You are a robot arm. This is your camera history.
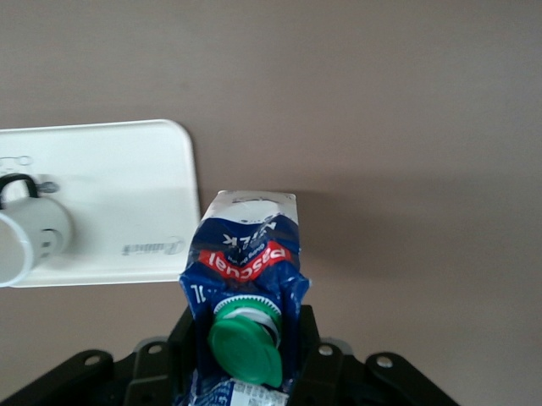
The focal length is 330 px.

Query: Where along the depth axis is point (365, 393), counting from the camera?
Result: about 0.103 metres
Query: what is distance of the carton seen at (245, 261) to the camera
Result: about 0.168 metres
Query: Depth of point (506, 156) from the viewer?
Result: about 0.416 metres
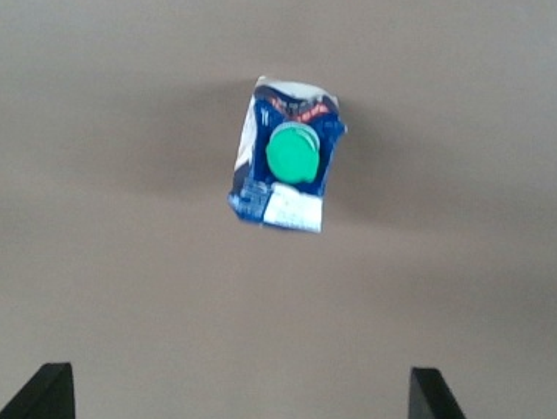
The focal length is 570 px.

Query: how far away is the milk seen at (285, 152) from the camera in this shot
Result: about 0.346 metres
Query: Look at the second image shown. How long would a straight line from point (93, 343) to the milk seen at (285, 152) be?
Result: about 0.378 metres
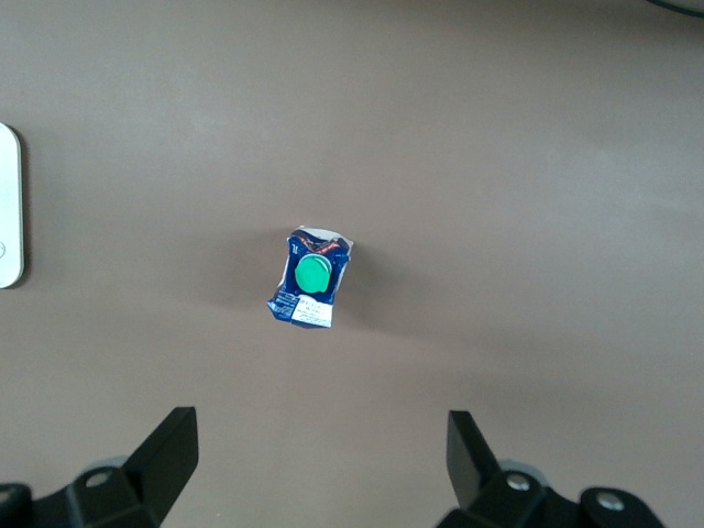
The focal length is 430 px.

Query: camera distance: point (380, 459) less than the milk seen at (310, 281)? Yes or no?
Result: no
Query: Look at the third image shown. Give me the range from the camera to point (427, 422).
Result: about 0.611 metres
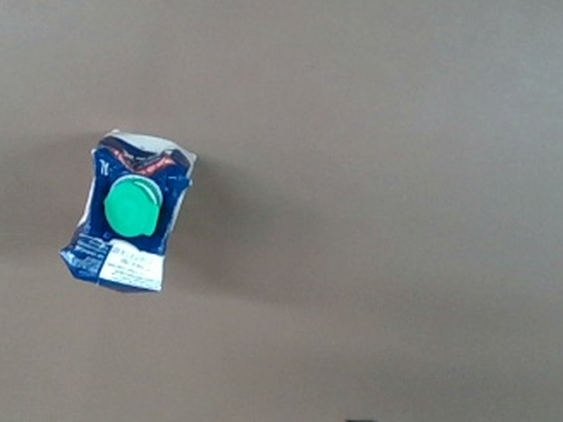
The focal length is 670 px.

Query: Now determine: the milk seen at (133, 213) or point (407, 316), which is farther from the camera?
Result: point (407, 316)
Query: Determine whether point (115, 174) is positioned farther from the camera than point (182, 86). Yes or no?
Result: no
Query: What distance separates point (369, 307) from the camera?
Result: about 0.606 metres
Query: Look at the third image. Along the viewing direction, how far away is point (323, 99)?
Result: about 0.546 metres
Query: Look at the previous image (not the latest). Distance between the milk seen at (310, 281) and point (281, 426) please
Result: about 0.323 metres
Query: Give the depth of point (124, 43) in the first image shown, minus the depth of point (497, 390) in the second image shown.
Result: -0.218 metres
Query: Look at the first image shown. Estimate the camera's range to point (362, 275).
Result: about 0.464 metres
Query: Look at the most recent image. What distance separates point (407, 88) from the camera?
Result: about 0.575 metres
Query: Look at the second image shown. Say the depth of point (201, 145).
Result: about 0.545 metres
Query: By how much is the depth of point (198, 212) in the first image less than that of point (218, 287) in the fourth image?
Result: 0.149 metres
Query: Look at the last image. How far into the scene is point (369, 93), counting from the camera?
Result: about 0.572 metres
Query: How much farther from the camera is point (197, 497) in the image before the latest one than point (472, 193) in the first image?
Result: 0.198 metres
